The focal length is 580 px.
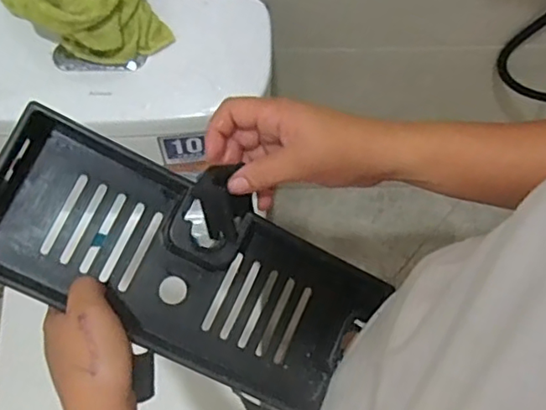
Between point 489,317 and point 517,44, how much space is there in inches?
29.39

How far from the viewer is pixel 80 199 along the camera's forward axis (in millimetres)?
414

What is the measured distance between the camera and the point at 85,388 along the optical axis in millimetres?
334

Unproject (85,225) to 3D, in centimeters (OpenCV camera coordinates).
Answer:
(-13.5, 1.5, 41.4)

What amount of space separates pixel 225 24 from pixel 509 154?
417mm

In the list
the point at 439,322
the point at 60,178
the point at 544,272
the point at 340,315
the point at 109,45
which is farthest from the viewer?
the point at 109,45

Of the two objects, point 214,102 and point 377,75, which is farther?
point 377,75

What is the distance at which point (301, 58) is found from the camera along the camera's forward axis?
2.802 feet

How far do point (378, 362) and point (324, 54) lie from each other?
618 mm

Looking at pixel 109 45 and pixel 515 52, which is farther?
pixel 515 52

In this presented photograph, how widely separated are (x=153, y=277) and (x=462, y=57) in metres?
0.647

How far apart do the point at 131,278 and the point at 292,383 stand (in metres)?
0.143

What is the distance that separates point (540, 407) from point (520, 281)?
0.165ft

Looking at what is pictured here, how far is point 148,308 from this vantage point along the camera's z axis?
41.6cm

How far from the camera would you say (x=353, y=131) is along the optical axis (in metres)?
0.379

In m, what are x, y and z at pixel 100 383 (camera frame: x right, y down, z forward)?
(-0.101, 0.104, 0.336)

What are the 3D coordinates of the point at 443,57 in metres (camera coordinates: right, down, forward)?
(0.253, -0.220, 0.873)

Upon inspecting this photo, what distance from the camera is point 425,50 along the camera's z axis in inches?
33.85

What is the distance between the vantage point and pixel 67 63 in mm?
670

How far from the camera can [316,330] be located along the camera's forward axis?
44.8cm

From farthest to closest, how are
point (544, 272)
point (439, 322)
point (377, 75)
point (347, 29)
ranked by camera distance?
1. point (377, 75)
2. point (347, 29)
3. point (439, 322)
4. point (544, 272)

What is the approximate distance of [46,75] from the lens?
65.7 cm

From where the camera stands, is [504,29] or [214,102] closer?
[214,102]
